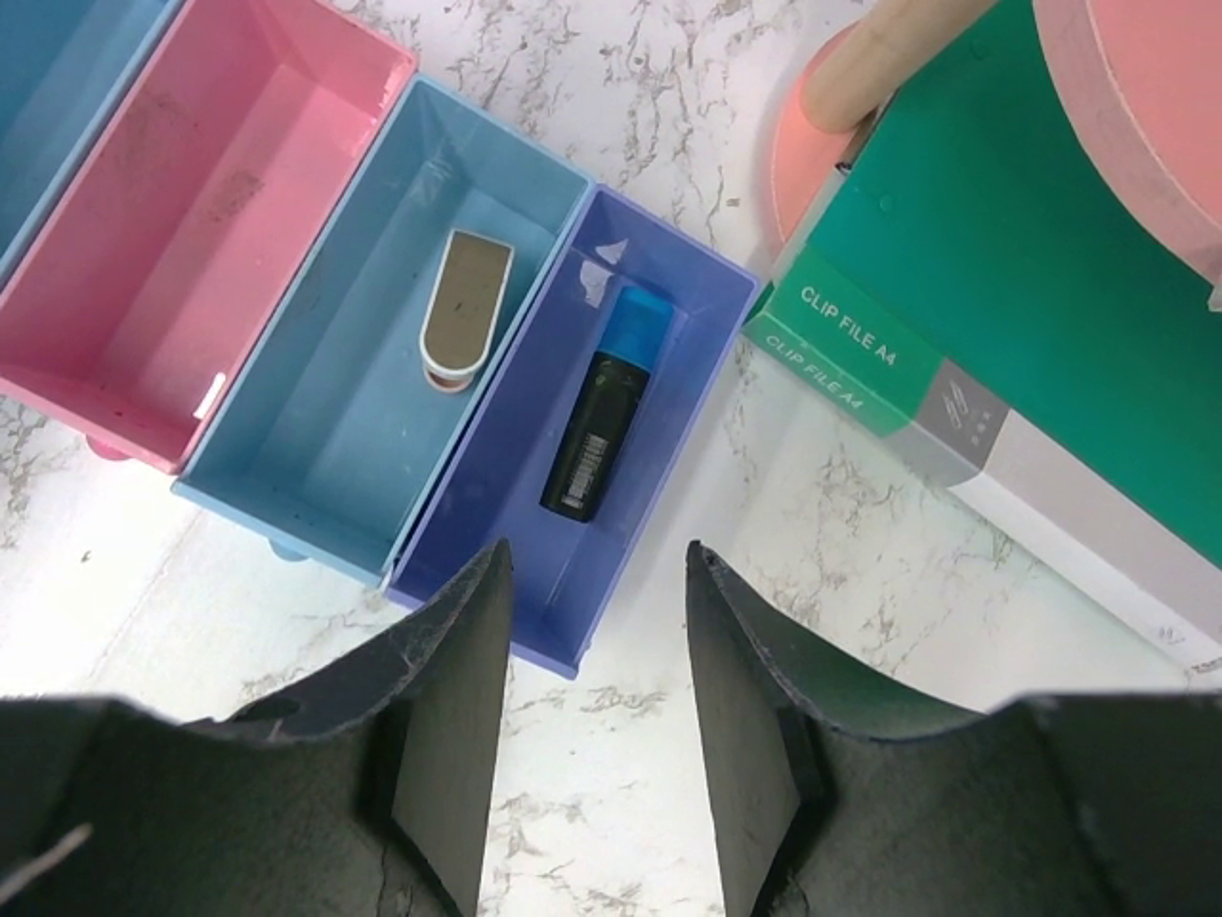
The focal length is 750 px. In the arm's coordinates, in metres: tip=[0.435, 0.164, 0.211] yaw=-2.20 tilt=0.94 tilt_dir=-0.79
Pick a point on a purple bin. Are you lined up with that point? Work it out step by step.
Purple bin: pixel (485, 497)
Going straight down, the gripper lands at: (512, 530)
Gap right in the picture ≈ -0.012 m
Gap up in the picture ≈ 0.015 m
Picture right, in the arm's axes = (cos(yaw), sin(yaw)) = (cos(-2.20), sin(-2.20)) = (-0.589, -0.808)
Picture up, in the arm's axes = (-sin(yaw), cos(yaw)) = (0.808, -0.589)
Move = gap right * picture right + gap up * picture up = -0.012 * (-0.589, -0.808) + 0.015 * (0.808, -0.589) = (0.019, 0.001) m
Goal = tip + move = (0.435, 0.164) + (0.019, 0.001) = (0.454, 0.165) m
Distance to move = sqrt(0.019^2 + 0.001^2) = 0.019 m
Lined up (within 0.02 m)? 0.019 < 0.02, so yes
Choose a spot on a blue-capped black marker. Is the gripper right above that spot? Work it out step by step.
Blue-capped black marker: pixel (625, 358)
Going straight down, the gripper lands at: (512, 530)
Gap right in the picture ≈ 0.047 m
Gap up in the picture ≈ 0.075 m
Picture right, in the arm's axes = (cos(yaw), sin(yaw)) = (cos(-2.20), sin(-2.20)) = (-0.589, -0.808)
Picture up, in the arm's axes = (-sin(yaw), cos(yaw)) = (0.808, -0.589)
Move = gap right * picture right + gap up * picture up = 0.047 * (-0.589, -0.808) + 0.075 * (0.808, -0.589) = (0.033, -0.082) m
Goal = tip + move = (0.435, 0.164) + (0.033, -0.082) = (0.468, 0.082) m
Distance to move = sqrt(0.033^2 + (-0.082)^2) = 0.088 m
Lined up (within 0.02 m)? 0.088 >= 0.02, so no
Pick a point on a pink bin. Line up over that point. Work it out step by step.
Pink bin: pixel (142, 297)
Going straight down, the gripper lands at: (512, 530)
Gap right in the picture ≈ -0.154 m
Gap up in the picture ≈ 0.097 m
Picture right, in the arm's axes = (cos(yaw), sin(yaw)) = (cos(-2.20), sin(-2.20)) = (-0.589, -0.808)
Picture up, in the arm's axes = (-sin(yaw), cos(yaw)) = (0.808, -0.589)
Move = gap right * picture right + gap up * picture up = -0.154 * (-0.589, -0.808) + 0.097 * (0.808, -0.589) = (0.169, 0.067) m
Goal = tip + move = (0.435, 0.164) + (0.169, 0.067) = (0.604, 0.231) m
Distance to move = sqrt(0.169^2 + 0.067^2) = 0.182 m
Lined up before moving (within 0.02 m)? 0.182 >= 0.02, so no
